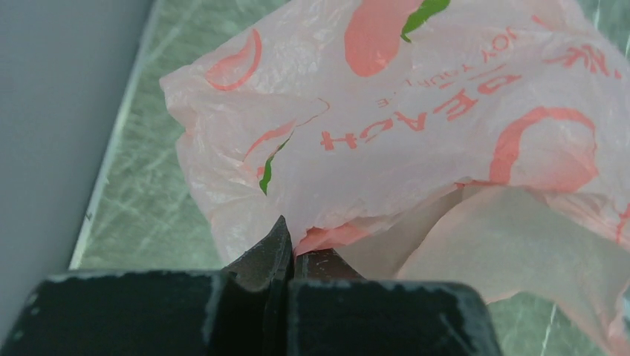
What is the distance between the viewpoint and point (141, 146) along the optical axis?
1.151ft

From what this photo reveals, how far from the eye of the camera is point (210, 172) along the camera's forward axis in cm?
21.2

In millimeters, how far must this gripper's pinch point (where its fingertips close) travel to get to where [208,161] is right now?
92

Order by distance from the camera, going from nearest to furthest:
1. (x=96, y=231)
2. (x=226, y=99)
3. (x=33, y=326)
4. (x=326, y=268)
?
(x=33, y=326), (x=326, y=268), (x=226, y=99), (x=96, y=231)

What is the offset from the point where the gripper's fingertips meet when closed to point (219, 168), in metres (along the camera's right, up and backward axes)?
(-0.056, 0.025, -0.061)

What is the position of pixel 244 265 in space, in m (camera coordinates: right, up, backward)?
(-0.018, -0.022, -0.083)

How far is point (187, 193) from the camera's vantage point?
13.71 inches

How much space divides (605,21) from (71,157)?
1.965 feet

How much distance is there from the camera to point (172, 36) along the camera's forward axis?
13.97 inches

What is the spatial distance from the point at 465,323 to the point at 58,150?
1.319ft

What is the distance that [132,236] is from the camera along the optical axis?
34.7 centimetres

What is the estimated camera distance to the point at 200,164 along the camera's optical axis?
0.696 ft

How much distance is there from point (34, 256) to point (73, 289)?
1.334 feet

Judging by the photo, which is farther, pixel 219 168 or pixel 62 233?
pixel 62 233

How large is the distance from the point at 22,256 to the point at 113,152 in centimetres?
13.3

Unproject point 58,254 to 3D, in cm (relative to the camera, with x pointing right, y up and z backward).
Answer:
(-28.8, -8.4, -35.7)

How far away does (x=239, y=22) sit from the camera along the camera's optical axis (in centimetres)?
35.4

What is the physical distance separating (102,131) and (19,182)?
0.097 metres

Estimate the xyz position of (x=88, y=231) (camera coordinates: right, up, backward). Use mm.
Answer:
(-251, -57, -353)

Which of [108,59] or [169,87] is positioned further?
[108,59]

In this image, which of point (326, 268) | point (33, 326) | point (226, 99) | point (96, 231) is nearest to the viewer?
point (33, 326)

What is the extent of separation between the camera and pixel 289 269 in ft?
0.281

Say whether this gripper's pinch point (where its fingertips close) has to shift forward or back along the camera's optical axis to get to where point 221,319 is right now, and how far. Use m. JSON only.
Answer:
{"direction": "back", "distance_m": 0.114}

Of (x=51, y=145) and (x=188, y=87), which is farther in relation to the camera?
(x=51, y=145)

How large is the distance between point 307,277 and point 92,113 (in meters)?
0.380

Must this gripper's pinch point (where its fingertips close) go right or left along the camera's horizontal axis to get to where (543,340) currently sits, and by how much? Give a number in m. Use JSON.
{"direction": "right", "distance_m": 0.250}

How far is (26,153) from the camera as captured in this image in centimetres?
29.0
